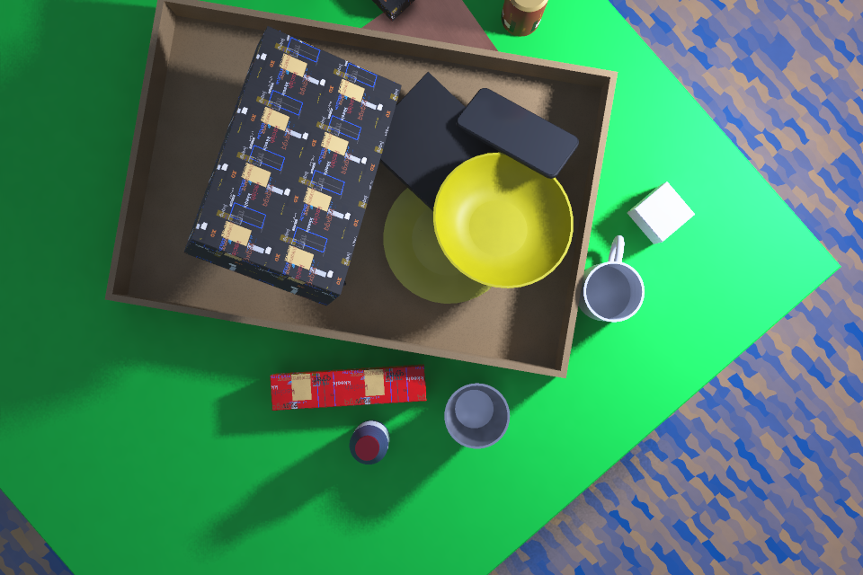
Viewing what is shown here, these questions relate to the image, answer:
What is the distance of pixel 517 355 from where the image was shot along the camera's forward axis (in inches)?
58.42

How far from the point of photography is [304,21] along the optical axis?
1418 mm

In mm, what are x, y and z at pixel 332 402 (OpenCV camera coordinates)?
(-130, 151, 1444)

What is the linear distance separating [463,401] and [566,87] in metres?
0.446

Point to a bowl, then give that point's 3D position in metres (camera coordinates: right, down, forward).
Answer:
[502, 221], at (0.093, -0.086, 1.434)

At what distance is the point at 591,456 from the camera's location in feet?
4.871

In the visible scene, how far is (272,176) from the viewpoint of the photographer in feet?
4.281

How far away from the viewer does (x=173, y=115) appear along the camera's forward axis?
1.489 meters

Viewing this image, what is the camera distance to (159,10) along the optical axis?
1.419 metres

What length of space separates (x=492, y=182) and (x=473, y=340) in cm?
21.5

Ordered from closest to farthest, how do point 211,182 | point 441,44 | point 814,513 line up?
point 211,182 < point 441,44 < point 814,513

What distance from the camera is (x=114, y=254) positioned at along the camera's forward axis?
55.66 inches

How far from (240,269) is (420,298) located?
284 millimetres

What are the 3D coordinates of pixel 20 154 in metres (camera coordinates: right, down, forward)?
(-0.557, -0.179, 1.491)

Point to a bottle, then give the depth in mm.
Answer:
[369,442], 1378 mm

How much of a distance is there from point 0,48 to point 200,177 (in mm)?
325

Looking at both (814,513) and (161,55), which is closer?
(161,55)

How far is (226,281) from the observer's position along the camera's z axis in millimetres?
1485

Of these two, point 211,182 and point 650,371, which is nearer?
point 211,182
